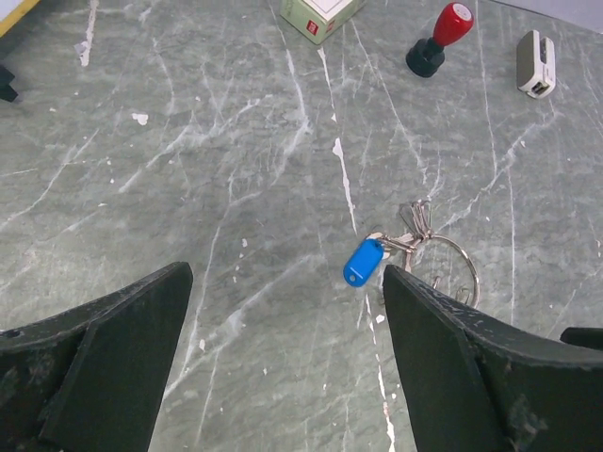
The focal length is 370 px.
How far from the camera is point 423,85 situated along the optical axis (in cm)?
43.6

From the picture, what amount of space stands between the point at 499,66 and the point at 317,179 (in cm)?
35.5

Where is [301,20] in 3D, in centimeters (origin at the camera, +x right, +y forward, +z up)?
(0.0, 38.6, 22.0)

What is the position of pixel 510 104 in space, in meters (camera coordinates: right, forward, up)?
(0.274, 0.478, 0.163)

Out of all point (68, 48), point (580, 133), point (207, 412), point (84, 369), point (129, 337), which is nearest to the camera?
point (84, 369)

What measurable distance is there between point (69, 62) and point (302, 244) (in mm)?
245

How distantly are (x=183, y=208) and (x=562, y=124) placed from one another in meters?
0.514

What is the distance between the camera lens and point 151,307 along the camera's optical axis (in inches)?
4.53

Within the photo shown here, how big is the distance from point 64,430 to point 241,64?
0.349 m

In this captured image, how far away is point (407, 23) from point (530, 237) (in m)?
0.305

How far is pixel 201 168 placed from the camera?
0.305m

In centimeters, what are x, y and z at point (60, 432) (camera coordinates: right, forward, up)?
(-4.7, 7.2, -4.0)

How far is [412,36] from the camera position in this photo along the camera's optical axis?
0.462 meters

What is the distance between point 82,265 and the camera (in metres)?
0.252

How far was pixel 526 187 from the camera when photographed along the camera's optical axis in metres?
0.429

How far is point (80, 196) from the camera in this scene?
0.267 meters

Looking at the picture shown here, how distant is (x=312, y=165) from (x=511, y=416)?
292 millimetres

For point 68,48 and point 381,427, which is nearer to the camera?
point 381,427

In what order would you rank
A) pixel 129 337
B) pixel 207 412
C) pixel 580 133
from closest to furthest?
1. pixel 129 337
2. pixel 207 412
3. pixel 580 133

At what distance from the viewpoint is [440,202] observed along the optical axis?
377 mm

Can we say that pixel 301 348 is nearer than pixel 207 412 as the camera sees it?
No

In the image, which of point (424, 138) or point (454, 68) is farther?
point (454, 68)

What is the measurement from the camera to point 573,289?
0.394 metres
